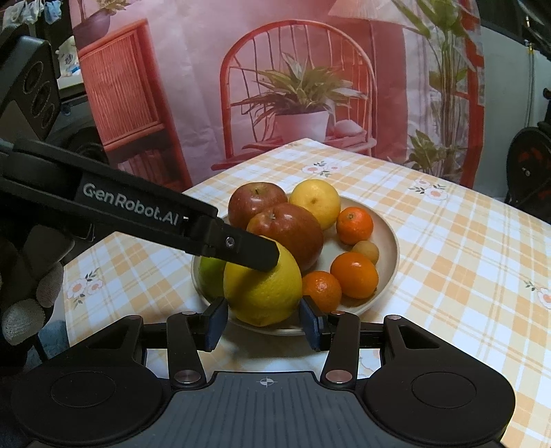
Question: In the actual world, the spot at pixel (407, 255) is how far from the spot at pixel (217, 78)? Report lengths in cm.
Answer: 55.3 cm.

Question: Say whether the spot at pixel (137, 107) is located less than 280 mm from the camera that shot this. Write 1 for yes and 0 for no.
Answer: 0

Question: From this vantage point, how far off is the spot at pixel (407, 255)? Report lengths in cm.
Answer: 23.8 cm.

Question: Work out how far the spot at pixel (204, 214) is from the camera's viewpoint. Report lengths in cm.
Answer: 9.1 cm.

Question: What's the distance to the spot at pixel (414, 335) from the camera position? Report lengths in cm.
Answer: 7.3 cm.

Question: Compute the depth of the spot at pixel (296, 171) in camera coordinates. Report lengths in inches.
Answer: 17.4 in.

